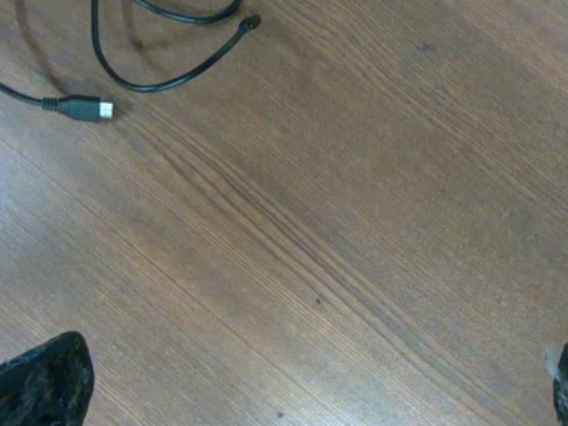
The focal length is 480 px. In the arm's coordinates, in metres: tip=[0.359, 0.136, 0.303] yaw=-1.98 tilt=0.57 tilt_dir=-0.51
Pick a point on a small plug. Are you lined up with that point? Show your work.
Small plug: at (83, 107)
Going straight down, the gripper lands at: (303, 279)
Gap right in the image ~ -0.188 m
Gap up in the image ~ 0.141 m
Image right, in the arm's axes = (cos(yaw), sin(yaw)) = (cos(-1.98), sin(-1.98)) = (-0.398, -0.917)
Image up, in the arm's axes = (-sin(yaw), cos(yaw)) = (0.917, -0.398)
Move = gap right * image right + gap up * image up = -0.188 * (-0.398, -0.917) + 0.141 * (0.917, -0.398) = (0.204, 0.116) m
Goal = tip + move = (0.359, 0.136) + (0.204, 0.116) = (0.563, 0.252) m
Length of the move = sqrt(0.204**2 + 0.116**2) = 0.235 m
Lined up (within 0.02 m)? 0.235 >= 0.02, so no
